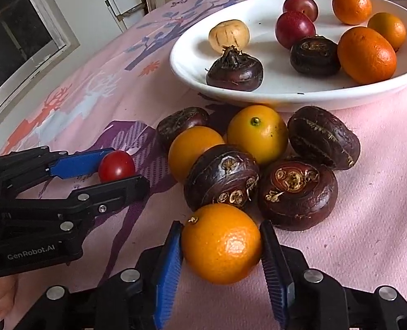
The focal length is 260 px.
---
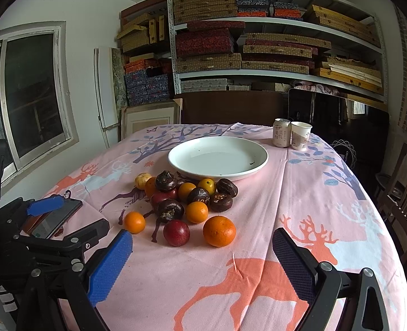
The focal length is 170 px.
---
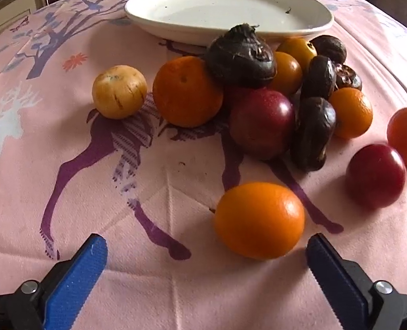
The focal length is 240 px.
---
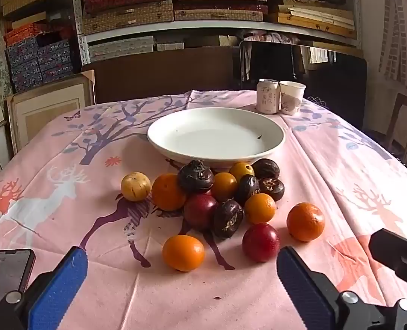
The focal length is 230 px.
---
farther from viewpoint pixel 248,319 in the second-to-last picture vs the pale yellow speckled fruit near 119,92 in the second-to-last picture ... the pale yellow speckled fruit near 119,92 in the second-to-last picture
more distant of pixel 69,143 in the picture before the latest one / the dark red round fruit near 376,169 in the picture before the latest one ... pixel 69,143 in the picture before the latest one
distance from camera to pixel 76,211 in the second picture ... 12.2 inches
